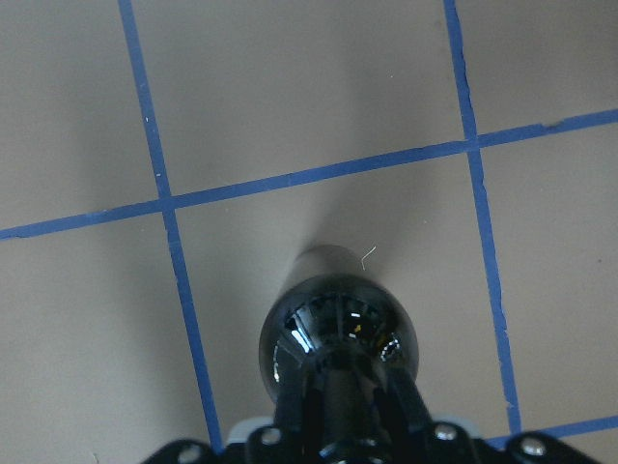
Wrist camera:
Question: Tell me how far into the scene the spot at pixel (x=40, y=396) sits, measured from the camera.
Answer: About 14.4 in

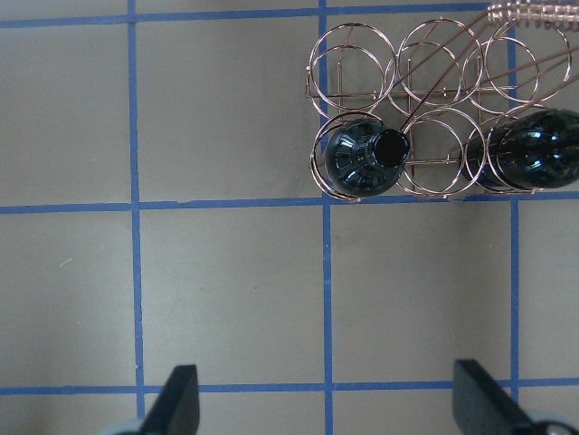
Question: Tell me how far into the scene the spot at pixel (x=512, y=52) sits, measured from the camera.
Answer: About 20.6 in

